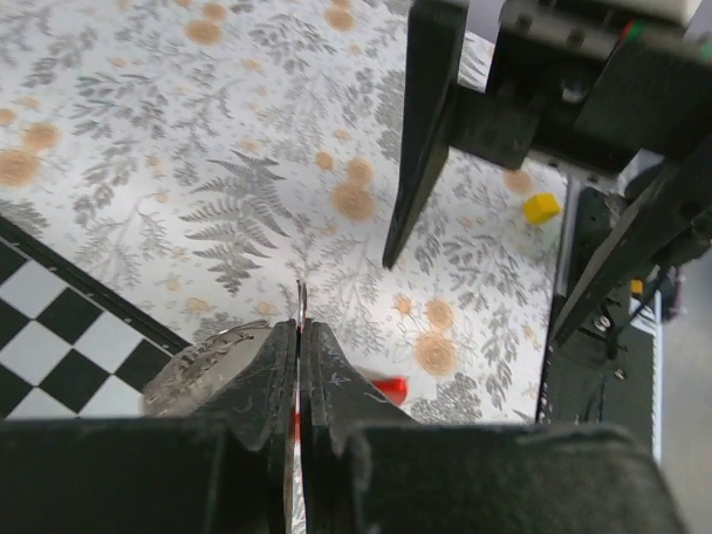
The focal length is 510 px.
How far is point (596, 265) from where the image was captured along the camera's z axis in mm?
225

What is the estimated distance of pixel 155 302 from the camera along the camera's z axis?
0.40 metres

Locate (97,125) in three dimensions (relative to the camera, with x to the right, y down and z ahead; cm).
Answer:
(-24.6, -13.5, 45.9)

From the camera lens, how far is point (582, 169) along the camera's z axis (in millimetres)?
254

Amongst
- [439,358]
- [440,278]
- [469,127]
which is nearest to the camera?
[469,127]

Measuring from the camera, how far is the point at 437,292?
504 mm

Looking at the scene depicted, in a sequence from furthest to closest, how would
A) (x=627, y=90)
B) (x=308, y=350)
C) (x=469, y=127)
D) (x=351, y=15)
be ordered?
1. (x=351, y=15)
2. (x=469, y=127)
3. (x=627, y=90)
4. (x=308, y=350)

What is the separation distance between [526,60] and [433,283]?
307 mm

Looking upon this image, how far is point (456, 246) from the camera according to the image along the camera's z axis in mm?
539

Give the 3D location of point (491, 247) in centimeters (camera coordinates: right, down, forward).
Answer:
(14.3, -2.1, 55.4)

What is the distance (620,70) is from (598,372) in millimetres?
404

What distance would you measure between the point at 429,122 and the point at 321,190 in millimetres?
300

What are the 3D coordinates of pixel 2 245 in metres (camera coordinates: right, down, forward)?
(-0.271, -0.017, 0.362)

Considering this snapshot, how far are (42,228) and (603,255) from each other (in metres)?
0.41

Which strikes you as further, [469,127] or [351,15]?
[351,15]

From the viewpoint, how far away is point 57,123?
447mm

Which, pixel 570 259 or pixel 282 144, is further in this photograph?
pixel 570 259

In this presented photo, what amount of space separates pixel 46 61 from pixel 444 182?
1.417ft

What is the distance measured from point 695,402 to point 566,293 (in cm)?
16.9

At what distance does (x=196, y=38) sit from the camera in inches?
21.67

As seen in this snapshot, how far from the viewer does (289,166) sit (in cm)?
51.4

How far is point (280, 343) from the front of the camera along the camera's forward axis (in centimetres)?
11.8

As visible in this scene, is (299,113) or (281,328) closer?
(281,328)
